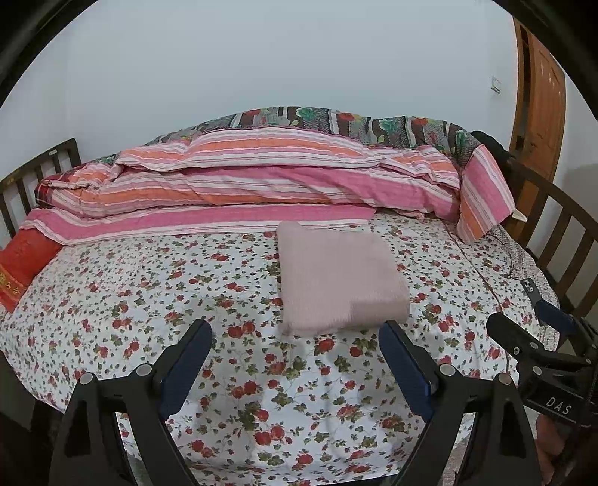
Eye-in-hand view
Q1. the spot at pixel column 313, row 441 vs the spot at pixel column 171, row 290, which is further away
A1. the spot at pixel column 171, row 290

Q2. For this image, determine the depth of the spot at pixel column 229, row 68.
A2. 60 cm

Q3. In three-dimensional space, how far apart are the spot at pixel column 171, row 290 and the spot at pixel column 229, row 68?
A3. 79 cm

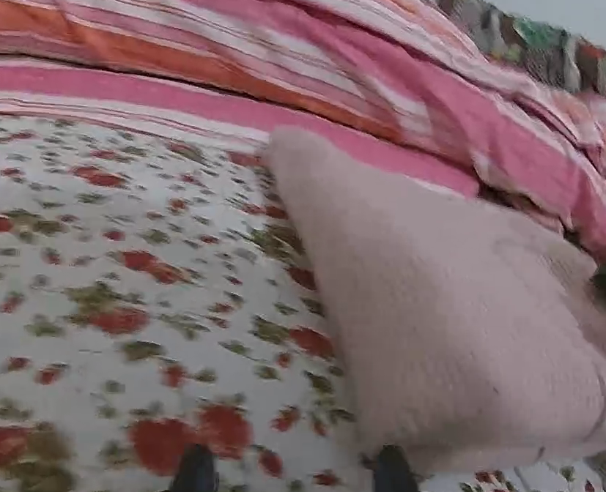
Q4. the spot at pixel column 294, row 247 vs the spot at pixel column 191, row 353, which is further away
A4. the spot at pixel column 294, row 247

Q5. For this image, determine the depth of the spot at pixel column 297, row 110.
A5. 47 cm

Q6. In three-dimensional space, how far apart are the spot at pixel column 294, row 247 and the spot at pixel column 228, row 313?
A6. 9 cm

